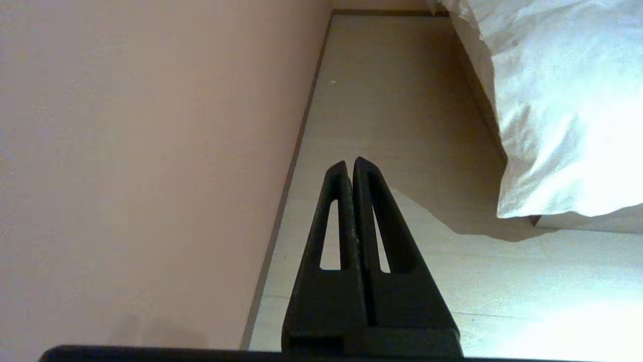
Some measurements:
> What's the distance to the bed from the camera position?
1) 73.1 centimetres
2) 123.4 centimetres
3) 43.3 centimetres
1
